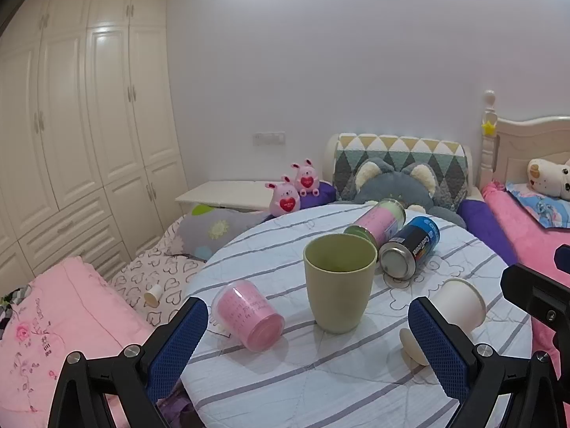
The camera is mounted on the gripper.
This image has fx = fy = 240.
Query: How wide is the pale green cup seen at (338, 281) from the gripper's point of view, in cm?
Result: Roughly 7.0 cm.
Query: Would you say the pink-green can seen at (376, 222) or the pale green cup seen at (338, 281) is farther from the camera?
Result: The pink-green can is the farther one.
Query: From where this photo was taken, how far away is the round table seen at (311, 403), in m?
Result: Depth: 0.193 m.
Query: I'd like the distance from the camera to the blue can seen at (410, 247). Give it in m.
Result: About 0.322 m.
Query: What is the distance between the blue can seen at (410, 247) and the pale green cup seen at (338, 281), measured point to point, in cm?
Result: Just about 15.3 cm.
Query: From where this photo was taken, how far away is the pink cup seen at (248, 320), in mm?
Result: 238 mm.
